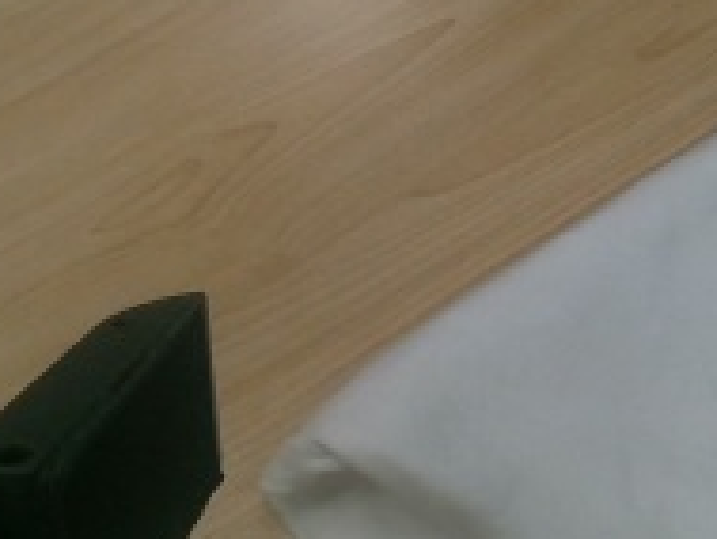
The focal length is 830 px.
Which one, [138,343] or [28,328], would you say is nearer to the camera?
[138,343]

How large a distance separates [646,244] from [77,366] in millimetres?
170

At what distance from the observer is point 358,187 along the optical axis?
24.0cm

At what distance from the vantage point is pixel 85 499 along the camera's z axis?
71 millimetres

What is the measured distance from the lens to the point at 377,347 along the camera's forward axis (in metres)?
0.212

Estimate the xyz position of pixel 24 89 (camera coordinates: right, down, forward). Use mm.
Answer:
(-106, -58, 277)

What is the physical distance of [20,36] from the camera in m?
0.292

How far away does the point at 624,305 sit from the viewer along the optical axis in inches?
8.19

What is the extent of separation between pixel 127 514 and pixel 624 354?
5.95 inches

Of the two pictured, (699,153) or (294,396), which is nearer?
(294,396)

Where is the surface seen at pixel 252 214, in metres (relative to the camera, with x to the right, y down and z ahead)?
(-0.029, -0.015, 0.239)

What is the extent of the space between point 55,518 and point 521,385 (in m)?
0.147

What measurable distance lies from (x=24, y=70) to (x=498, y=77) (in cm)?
15.5

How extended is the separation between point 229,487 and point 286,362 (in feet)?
0.112

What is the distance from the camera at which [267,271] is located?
228 mm

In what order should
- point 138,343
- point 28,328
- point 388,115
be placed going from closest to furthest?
point 138,343 → point 28,328 → point 388,115

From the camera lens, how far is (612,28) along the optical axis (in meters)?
0.267

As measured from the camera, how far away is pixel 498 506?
0.184 metres

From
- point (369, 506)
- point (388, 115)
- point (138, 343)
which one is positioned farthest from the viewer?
point (388, 115)

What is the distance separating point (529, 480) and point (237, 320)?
0.086m

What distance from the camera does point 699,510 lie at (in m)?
0.178

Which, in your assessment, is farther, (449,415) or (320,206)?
(320,206)

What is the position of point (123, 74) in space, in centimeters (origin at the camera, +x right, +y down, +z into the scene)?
(-7.5, -6.3, 27.7)
